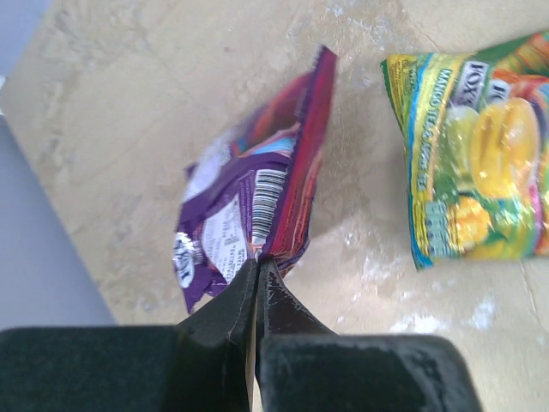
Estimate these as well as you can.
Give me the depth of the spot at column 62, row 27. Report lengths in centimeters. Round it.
34 centimeters

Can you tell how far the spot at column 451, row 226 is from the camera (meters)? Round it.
0.19 meters

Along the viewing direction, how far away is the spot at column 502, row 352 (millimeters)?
216 millimeters

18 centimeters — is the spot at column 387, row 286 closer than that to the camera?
no

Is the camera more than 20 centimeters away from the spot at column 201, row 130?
yes

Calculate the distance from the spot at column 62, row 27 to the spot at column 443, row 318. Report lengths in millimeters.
443 millimeters

